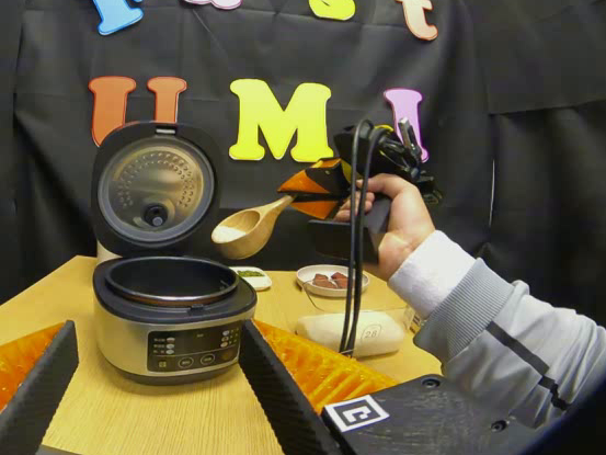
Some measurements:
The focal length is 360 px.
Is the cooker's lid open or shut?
open
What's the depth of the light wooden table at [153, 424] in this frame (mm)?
325 mm
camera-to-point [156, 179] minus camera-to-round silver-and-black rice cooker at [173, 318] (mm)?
147 mm
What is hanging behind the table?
a black cloth with colourful letters on it
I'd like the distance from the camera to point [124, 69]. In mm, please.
844 mm
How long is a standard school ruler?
about 30 cm
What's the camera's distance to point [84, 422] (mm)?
288 mm
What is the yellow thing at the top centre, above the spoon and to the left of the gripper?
It is a big yellow letter M.
